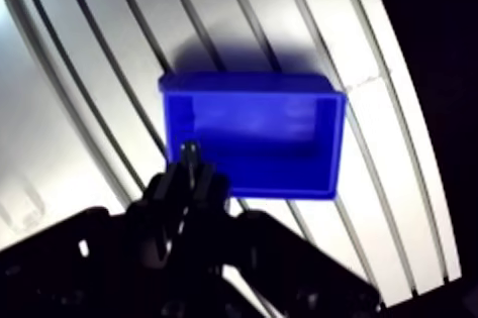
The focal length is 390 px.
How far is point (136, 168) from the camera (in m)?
0.427
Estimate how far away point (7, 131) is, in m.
0.404
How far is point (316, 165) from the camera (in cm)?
38.3
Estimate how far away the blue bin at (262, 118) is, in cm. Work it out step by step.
True size ≈ 16.5 cm
Edges: (167, 131), (340, 138)
Apparent size = √((340 - 167)² + (138 - 131)²) = 173 px
Depth = focal length × true size / apparent size = 390 × 16.5 / 173 = 37.2 cm
